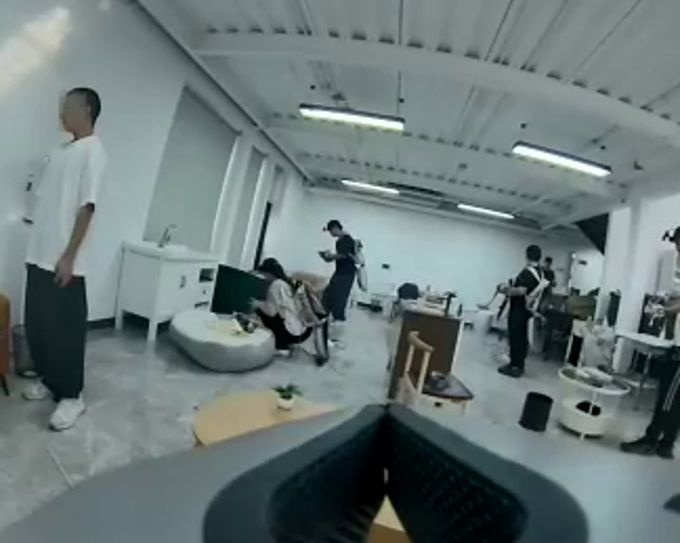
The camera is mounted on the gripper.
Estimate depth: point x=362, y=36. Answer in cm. 214.8 centimetres.
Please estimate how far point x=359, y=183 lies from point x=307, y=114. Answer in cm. 179.7 centimetres.
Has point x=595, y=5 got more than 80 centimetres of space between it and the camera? Yep.
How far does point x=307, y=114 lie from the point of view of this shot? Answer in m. 3.169 metres.
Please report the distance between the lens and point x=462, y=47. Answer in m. 1.970 metres.
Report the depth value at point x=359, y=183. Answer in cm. 480.4 centimetres.
